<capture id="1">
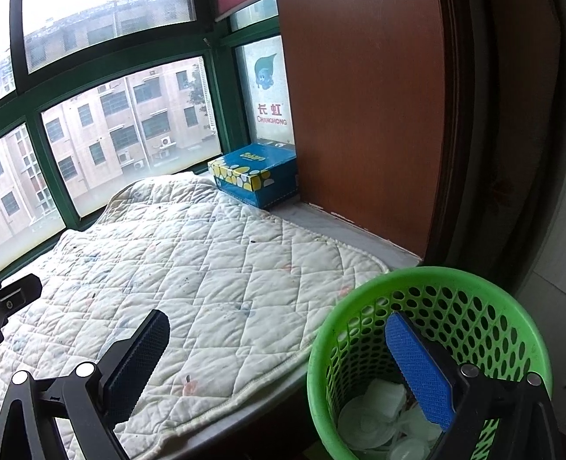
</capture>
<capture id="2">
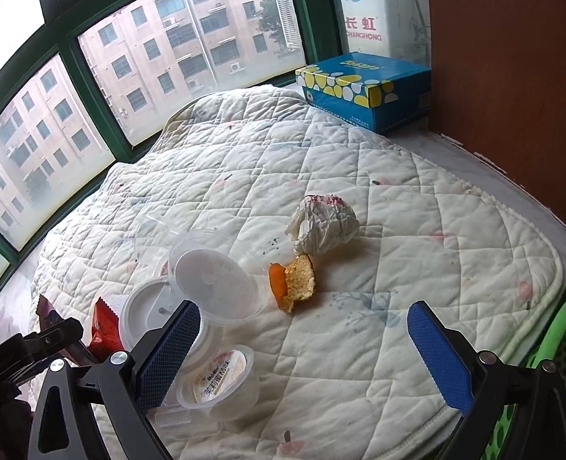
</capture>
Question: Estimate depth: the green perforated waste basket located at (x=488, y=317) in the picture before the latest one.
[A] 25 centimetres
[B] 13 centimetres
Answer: [A]

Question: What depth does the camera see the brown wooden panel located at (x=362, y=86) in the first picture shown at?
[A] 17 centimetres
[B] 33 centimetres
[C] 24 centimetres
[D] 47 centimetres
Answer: [B]

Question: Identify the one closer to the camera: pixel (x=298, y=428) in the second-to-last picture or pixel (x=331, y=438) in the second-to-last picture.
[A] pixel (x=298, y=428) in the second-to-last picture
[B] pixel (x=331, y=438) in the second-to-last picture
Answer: [B]

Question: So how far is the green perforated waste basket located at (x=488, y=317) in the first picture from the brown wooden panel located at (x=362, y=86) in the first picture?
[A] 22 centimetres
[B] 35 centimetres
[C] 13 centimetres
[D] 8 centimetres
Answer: [B]

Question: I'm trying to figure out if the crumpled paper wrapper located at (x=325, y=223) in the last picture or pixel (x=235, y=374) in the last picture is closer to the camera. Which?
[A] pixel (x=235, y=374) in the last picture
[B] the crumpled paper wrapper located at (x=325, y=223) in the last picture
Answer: [A]

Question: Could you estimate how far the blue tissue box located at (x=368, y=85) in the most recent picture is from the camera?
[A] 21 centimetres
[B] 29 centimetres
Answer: [B]

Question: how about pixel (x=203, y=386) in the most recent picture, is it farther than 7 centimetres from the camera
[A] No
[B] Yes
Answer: [B]

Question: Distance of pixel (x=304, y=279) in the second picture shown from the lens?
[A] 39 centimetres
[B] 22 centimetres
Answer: [B]

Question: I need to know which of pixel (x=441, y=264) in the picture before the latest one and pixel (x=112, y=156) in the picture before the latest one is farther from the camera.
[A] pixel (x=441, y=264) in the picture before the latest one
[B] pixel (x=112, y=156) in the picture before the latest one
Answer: [B]

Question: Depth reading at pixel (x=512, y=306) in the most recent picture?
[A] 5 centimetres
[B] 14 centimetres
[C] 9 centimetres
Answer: [B]

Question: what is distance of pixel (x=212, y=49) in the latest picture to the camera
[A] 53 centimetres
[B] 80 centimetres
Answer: [A]

